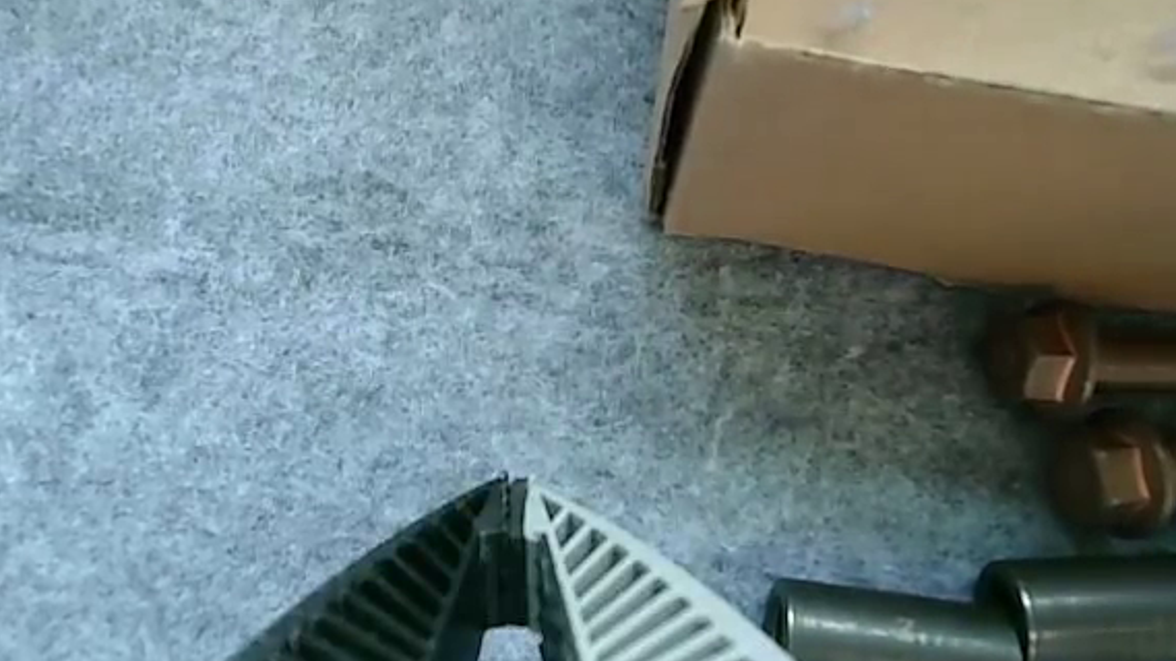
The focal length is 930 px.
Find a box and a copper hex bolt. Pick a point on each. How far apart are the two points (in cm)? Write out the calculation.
Box: at (986, 133), depth ≈ 10.8 cm
Copper hex bolt: at (1121, 474), depth ≈ 13.7 cm
Gap across the image ≈ 5.4 cm
Depth gap = 13.7 - 10.8 = 2.9 cm
Total distance = √(gap across the image² + depth gap²) = √(5.4² + 2.9²) = 6.1 cm
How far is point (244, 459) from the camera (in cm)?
15.1
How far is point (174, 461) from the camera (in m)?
0.151
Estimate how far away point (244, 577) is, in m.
0.147
